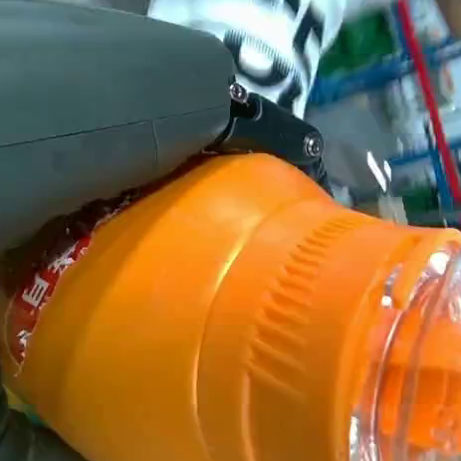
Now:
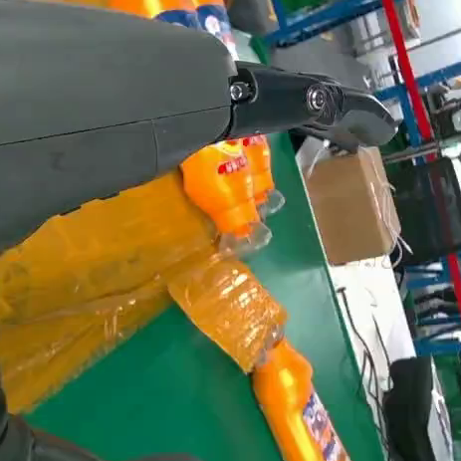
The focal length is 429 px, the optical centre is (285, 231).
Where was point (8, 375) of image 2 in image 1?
out of view
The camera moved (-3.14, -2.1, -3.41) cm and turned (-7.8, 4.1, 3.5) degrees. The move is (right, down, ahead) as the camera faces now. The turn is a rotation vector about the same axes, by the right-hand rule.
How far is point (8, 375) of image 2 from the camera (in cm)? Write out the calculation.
Match in image 1: out of view, so can't triangulate
Estimated depth ~ 28.0 cm
